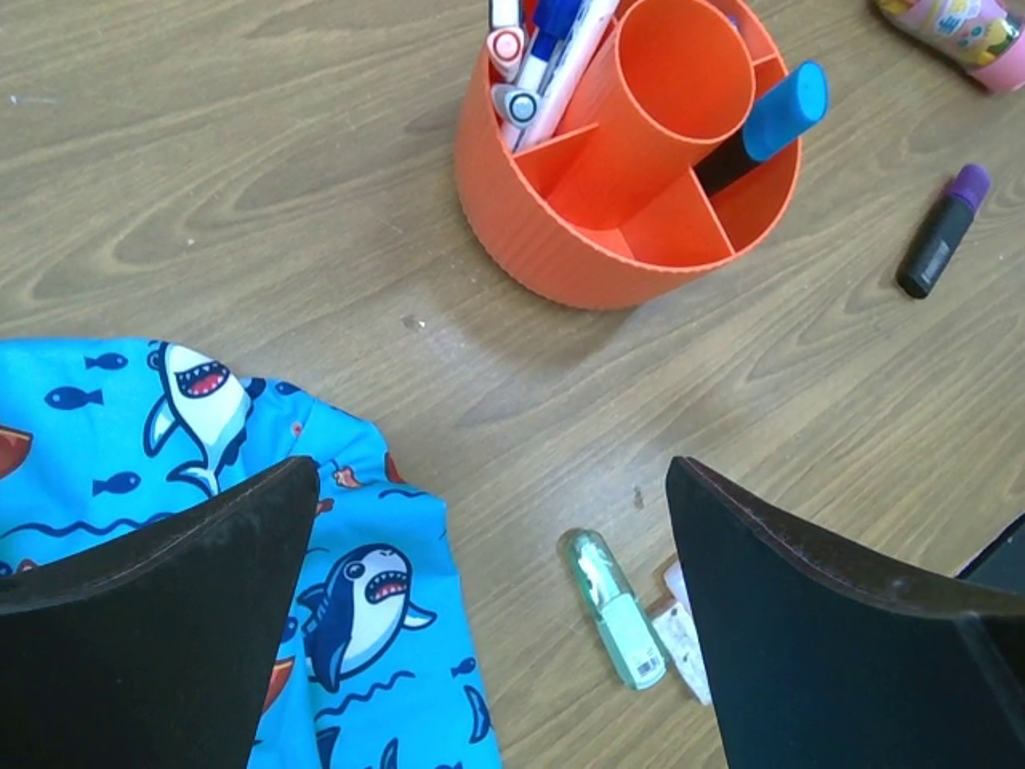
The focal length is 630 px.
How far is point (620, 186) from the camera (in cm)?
27.9
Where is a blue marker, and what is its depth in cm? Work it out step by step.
Position in the image: (795, 103)
Edge pixels: (751, 114), (779, 149)
Size in pixels = √((779 - 751)² + (149 - 114)²) = 45 px
Actual size ≈ 1.8 cm
Distance = focal length × actual size / size in pixels = 630 × 1.8 / 45 = 25.2 cm
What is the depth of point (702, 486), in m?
0.12
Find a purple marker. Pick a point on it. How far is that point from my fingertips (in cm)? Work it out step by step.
Where the fingertips would meet: pixel (489, 471), depth ≈ 14.9 cm
Purple marker: pixel (955, 209), depth ≈ 42.0 cm
Ahead = object depth - fingertip depth = 42.0 - 14.9 = 27.1 cm
Right of the fingertips ≈ 30.3 cm
Down from the fingertips ≈ -14.3 cm
Total distance = √(ahead² + right² + down²) = √(27.1² + 30.3² + (-14.3)²) = 43.1 cm
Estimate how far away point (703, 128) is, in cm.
27.5
